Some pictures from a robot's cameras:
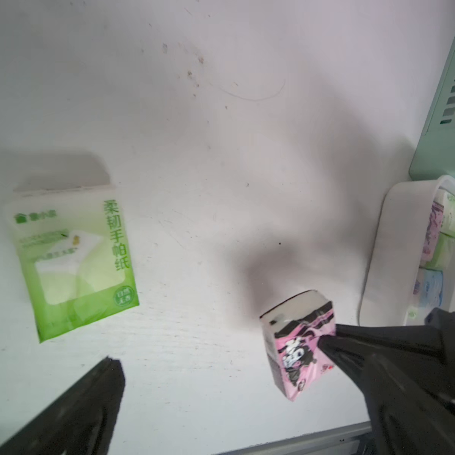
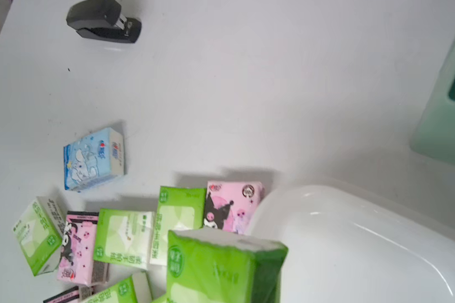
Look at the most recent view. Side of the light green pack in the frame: left.
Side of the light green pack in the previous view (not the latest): left.
